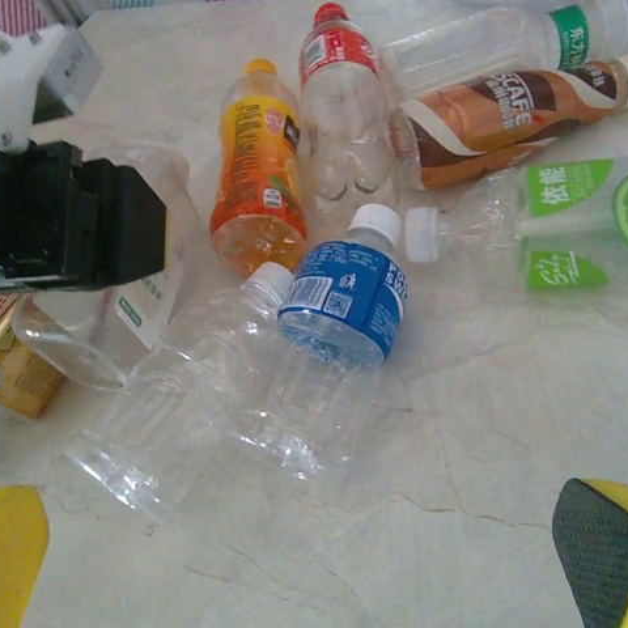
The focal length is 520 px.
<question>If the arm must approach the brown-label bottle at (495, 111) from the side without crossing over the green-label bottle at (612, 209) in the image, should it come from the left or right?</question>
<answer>left</answer>
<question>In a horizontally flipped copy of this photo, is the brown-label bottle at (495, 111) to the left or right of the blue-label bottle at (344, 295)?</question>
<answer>left</answer>
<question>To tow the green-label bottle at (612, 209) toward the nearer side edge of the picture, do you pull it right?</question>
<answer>yes</answer>
